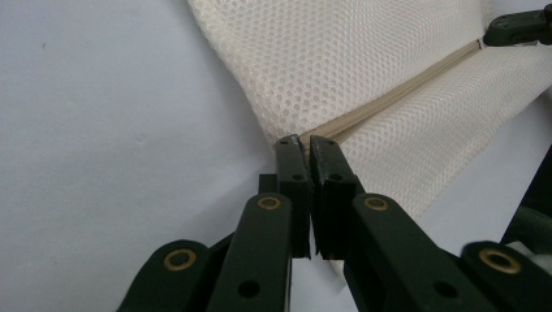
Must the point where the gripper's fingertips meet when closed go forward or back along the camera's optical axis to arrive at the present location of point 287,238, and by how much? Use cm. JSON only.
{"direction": "back", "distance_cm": 5.0}

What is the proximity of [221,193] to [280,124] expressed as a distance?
0.041 metres

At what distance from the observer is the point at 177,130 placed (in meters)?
0.122

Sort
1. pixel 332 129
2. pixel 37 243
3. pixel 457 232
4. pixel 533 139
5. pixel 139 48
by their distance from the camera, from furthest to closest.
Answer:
pixel 533 139, pixel 457 232, pixel 332 129, pixel 139 48, pixel 37 243

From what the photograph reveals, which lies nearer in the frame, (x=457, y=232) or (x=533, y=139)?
(x=457, y=232)

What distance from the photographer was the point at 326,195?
0.081 metres

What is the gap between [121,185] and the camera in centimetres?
10.9

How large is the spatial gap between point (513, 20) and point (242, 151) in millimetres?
295

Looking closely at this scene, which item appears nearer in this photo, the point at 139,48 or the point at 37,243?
the point at 37,243

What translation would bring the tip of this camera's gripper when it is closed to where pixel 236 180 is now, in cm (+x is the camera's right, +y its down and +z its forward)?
(-2.9, 0.5, 1.9)

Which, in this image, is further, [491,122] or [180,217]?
[491,122]

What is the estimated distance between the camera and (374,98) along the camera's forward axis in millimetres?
170

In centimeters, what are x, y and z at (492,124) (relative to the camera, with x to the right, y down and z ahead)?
(17.3, -2.5, 22.2)

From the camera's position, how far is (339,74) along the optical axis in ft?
0.529

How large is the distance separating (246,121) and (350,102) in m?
0.064

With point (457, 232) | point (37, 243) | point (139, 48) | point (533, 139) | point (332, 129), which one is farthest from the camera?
point (533, 139)

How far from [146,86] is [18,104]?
0.043 m

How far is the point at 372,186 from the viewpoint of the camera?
15.4 cm

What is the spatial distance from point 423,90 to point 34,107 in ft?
0.702

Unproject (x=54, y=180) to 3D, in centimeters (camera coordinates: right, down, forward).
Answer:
(-7.8, 0.9, 9.9)

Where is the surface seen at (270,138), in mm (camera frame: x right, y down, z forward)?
(-2, -8, 129)

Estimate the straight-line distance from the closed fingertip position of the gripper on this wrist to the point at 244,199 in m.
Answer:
0.035

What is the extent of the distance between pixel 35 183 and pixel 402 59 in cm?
21.3

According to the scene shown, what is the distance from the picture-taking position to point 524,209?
1.390 ft

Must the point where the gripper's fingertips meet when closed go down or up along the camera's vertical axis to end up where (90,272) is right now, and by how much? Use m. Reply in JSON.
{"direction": "down", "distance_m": 0.035}

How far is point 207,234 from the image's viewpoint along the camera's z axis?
122 mm

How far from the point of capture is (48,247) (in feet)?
0.314
